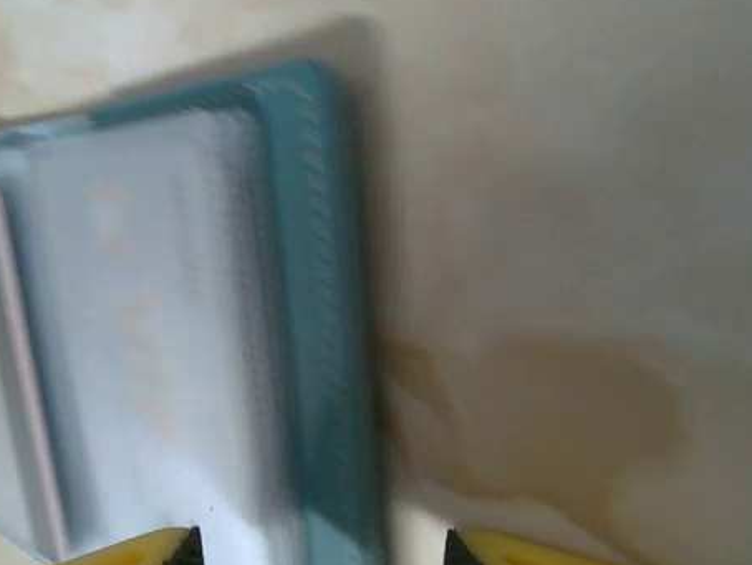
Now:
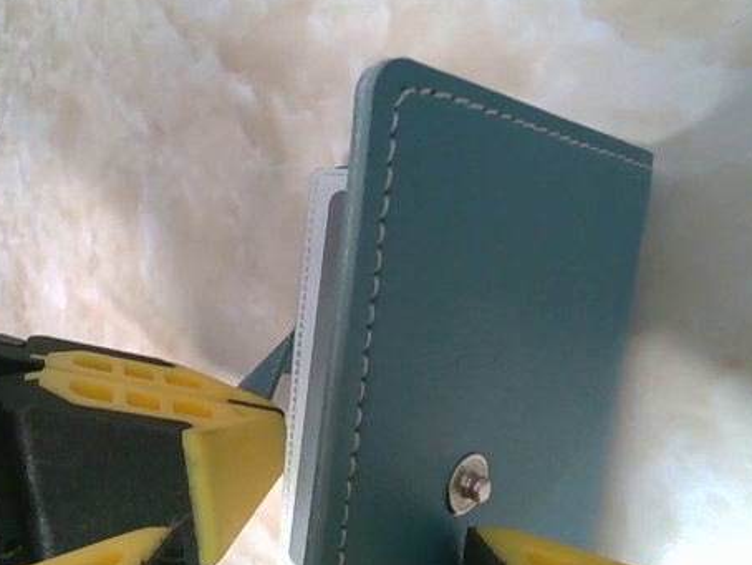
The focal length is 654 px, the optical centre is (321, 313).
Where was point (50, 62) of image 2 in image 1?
out of view
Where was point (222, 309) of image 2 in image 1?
out of view
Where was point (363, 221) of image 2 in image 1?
moved
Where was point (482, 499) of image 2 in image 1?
moved
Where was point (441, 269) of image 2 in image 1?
moved
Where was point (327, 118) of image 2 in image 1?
out of view
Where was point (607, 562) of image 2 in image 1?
on the gripper
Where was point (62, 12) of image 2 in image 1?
out of view
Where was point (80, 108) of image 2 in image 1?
out of view
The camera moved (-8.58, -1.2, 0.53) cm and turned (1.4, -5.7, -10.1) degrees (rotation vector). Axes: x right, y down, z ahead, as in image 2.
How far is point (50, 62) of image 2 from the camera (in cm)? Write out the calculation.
Match in image 1: out of view, so can't triangulate
Depth ≈ 31.5 cm
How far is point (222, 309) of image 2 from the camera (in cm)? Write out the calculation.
Match in image 1: out of view, so can't triangulate
Depth ≈ 22.9 cm
